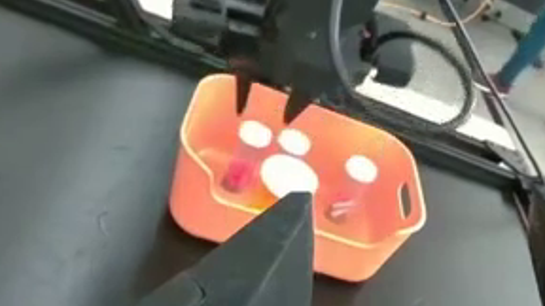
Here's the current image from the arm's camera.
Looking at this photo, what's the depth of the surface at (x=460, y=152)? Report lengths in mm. 743 mm
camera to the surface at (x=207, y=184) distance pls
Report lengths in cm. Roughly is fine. 45 cm
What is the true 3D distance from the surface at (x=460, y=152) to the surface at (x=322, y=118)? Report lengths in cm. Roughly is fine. 26 cm
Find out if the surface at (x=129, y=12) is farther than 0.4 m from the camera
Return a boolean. true
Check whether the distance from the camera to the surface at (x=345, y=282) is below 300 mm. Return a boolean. false
